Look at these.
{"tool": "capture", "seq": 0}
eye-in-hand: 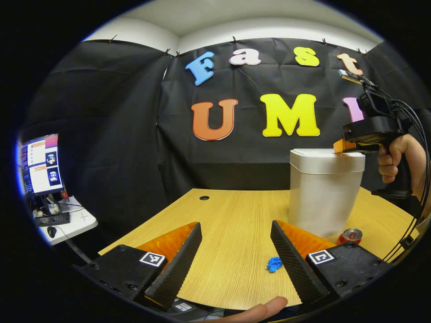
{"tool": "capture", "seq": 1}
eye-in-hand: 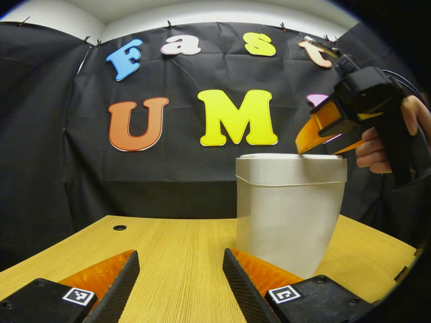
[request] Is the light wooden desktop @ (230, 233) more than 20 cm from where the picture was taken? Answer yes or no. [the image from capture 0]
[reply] yes
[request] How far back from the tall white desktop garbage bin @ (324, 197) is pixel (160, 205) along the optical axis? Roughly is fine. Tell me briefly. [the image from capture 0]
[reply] About 65 cm.
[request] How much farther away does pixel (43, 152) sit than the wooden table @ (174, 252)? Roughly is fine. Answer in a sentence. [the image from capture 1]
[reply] Pixel (43, 152) is farther by 12 cm.
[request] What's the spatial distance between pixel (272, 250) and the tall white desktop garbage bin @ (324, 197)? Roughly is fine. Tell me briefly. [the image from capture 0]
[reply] Roughly 20 cm in a straight line.
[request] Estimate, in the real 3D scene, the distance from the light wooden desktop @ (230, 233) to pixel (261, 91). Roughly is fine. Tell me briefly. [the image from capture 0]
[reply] Straight line: 83 cm.
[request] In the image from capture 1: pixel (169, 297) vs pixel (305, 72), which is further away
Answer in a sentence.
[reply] Pixel (305, 72) is the farther one.
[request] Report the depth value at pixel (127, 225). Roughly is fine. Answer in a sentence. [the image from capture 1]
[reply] Its depth is about 54 cm.
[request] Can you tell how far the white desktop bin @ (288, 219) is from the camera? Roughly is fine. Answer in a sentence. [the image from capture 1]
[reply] That's 24 cm.
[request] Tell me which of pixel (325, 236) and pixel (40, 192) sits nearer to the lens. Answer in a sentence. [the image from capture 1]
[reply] The closer one is pixel (325, 236).
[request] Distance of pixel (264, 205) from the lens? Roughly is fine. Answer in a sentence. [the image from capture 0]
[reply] It's 56 cm away.
